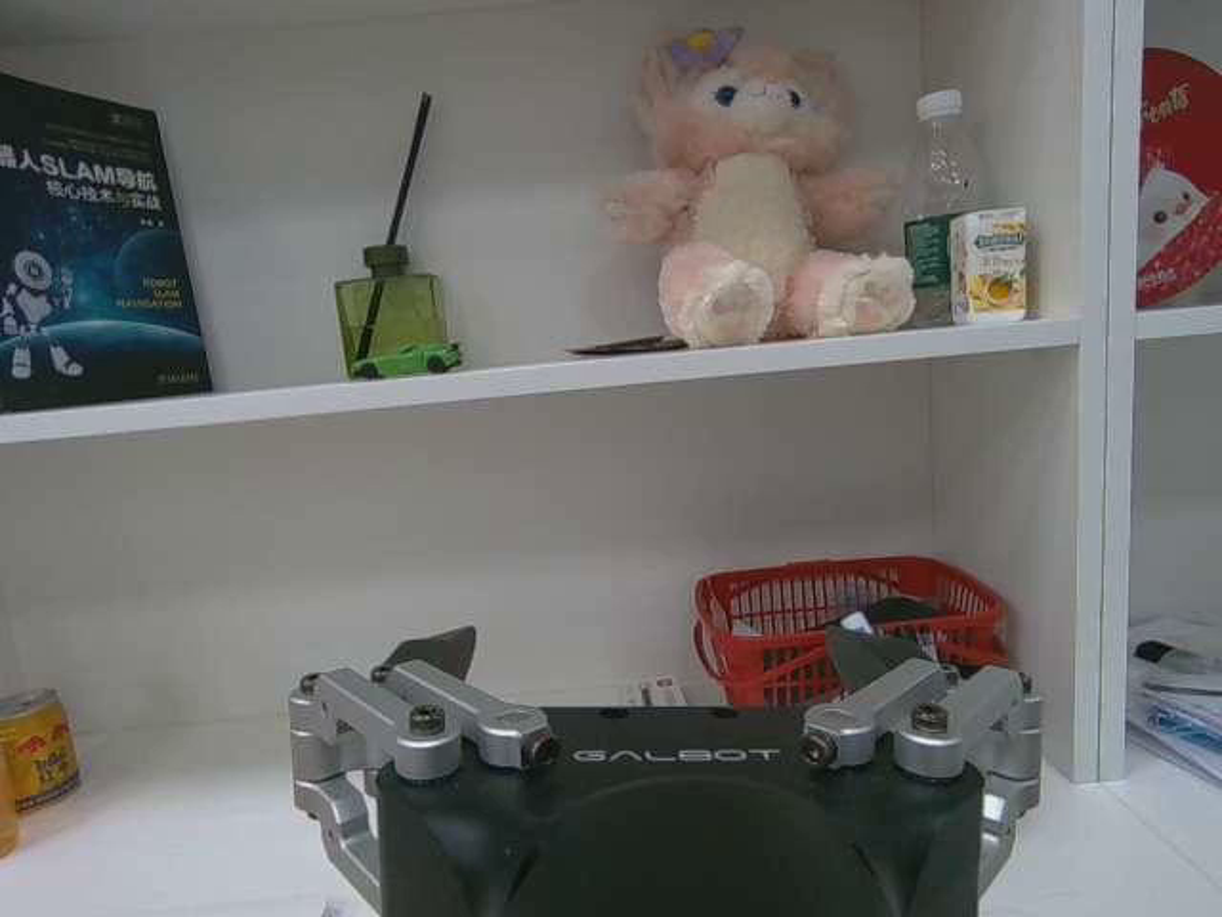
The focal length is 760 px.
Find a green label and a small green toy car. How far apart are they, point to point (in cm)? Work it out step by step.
Green label: pixel (927, 237), depth ~ 58.5 cm
Small green toy car: pixel (422, 358), depth ~ 55.5 cm
Gap across the image ~ 39.7 cm
Depth gap = 58.5 - 55.5 = 3.0 cm
Distance = sqrt(gap across the image**2 + depth gap**2) = sqrt(39.7**2 + 3.0**2) = 39.8 cm
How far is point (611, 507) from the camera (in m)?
0.75
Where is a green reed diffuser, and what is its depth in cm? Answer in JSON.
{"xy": [392, 316], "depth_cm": 68.4}
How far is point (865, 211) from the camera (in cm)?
61.4
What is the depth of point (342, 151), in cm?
69.3
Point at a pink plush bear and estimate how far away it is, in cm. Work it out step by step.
Pixel: (745, 123)
Edges: (611, 198), (879, 173)
Size in pixels = sqrt((879 - 611)**2 + (198 - 173)**2) = 269 px
Real size ~ 22.1 cm
Depth = focal length * real size / size in pixels = 760 * 22.1 / 269 = 62.4 cm
